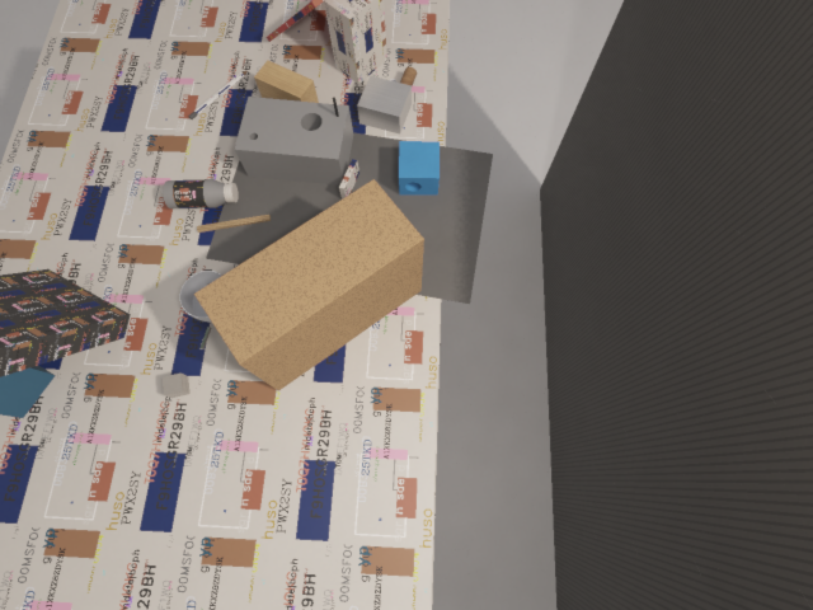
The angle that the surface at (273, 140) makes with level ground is 0°.
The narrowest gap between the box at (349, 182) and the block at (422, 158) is 6.7 centimeters.
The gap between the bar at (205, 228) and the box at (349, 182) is 11.9 centimeters.
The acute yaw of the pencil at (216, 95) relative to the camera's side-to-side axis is 49°.
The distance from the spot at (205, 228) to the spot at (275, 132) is 18.8 centimeters.
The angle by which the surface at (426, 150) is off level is 0°.
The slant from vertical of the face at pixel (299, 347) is 0°.
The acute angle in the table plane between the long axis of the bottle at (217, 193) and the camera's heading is 90°.
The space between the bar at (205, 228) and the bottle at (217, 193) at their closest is 2.5 centimeters.
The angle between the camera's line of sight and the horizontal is 71°.
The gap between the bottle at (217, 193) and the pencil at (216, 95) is 14.0 centimeters.
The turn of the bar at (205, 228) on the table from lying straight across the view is 10°.
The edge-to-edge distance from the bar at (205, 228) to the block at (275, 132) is 6.9 centimeters.
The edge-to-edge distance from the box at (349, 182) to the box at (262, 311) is 9.4 centimeters.
